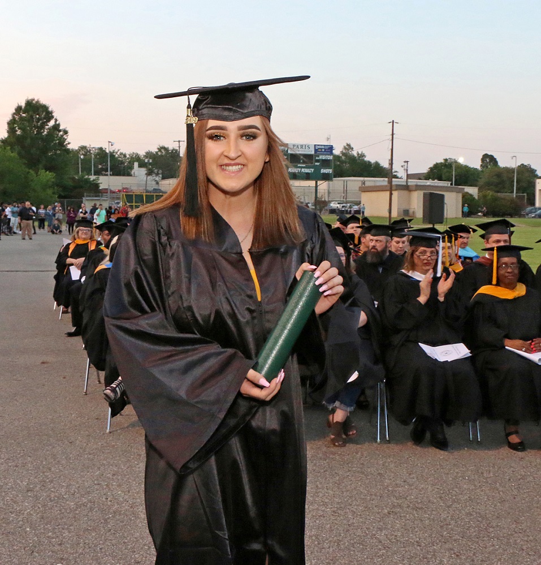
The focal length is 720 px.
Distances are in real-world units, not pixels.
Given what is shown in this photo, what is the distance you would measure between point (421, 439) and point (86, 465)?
2.75m

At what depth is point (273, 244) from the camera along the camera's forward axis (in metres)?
2.33

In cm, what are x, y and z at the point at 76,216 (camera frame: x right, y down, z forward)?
(-1238, -417, 4594)

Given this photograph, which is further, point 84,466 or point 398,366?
point 398,366

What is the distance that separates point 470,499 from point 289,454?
9.75ft

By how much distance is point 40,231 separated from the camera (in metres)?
49.6

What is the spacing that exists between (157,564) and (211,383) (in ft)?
1.96

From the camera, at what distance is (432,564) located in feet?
12.6

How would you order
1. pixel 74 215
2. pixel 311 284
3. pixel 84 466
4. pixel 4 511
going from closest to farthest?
pixel 311 284 → pixel 4 511 → pixel 84 466 → pixel 74 215

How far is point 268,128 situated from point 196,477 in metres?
1.14

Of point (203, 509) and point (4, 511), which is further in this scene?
point (4, 511)

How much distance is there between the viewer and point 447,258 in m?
7.26

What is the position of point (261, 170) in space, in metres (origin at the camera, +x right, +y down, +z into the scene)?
(-0.03, -0.37, 2.38)

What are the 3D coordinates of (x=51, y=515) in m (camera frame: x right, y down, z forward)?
(-1.32, 1.40, 4.35)

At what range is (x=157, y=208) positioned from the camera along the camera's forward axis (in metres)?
2.29

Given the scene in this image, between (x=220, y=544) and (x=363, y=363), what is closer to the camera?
(x=220, y=544)

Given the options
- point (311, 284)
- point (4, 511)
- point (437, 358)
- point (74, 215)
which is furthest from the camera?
point (74, 215)

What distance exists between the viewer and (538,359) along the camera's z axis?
619 centimetres

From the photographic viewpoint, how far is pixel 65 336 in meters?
10.8

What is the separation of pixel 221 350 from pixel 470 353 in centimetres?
492

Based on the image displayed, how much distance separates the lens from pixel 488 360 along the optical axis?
6.40m

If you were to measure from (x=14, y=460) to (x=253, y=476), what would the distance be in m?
3.66

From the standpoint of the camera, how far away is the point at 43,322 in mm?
12078
